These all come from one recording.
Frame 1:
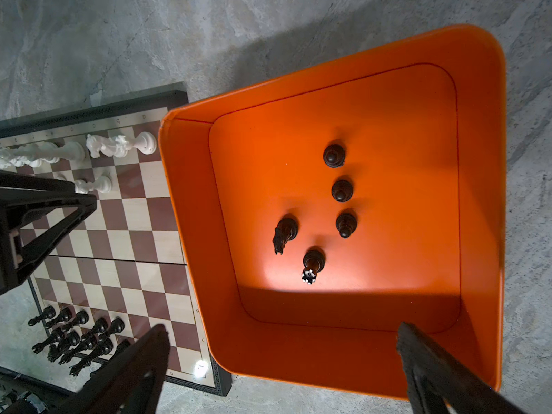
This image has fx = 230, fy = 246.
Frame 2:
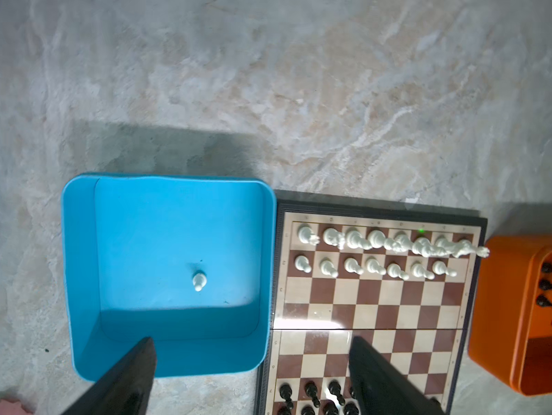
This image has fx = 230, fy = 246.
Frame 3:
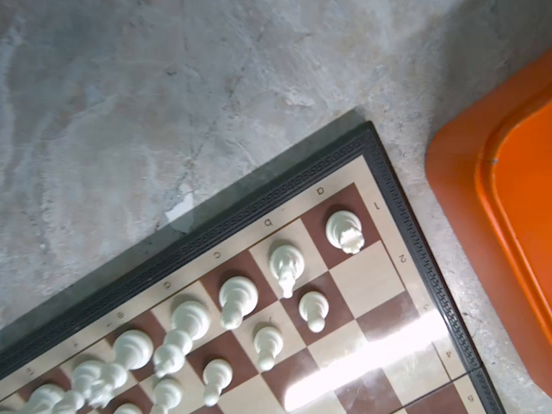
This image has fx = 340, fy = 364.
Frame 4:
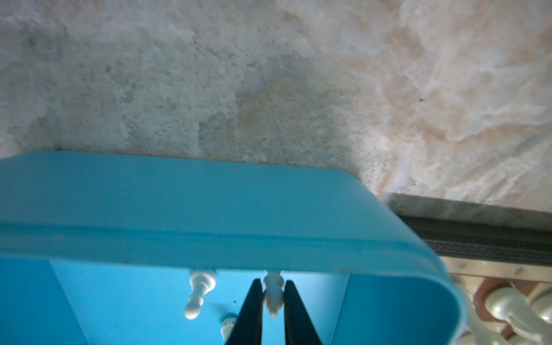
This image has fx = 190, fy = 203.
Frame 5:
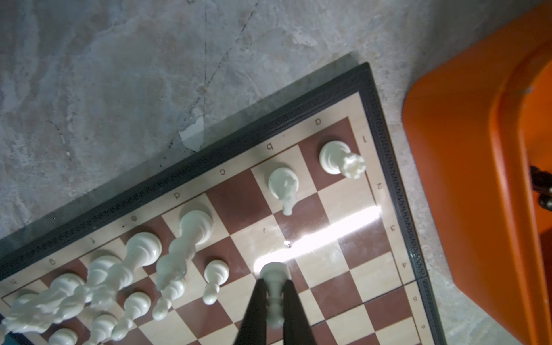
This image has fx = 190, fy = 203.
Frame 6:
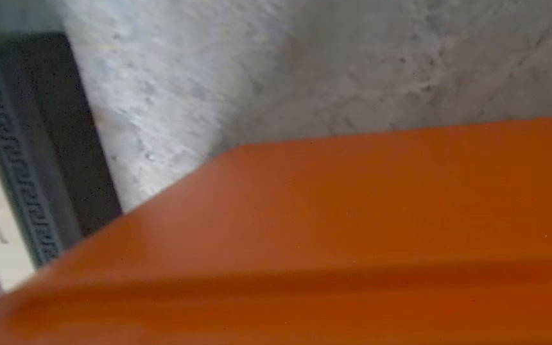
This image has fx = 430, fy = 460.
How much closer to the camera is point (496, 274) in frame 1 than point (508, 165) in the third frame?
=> 2.6 in.
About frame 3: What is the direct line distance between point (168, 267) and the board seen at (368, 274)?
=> 4.1 in.
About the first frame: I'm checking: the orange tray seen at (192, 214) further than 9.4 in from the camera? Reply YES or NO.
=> NO.
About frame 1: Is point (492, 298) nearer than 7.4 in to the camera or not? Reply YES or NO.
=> YES.
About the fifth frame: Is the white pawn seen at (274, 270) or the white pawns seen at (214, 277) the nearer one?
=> The white pawn.
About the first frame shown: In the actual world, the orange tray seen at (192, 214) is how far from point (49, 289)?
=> 11.3 in.
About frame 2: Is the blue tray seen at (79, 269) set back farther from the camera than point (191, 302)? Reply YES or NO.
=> NO.
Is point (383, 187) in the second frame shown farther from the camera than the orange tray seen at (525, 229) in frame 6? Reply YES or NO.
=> YES.
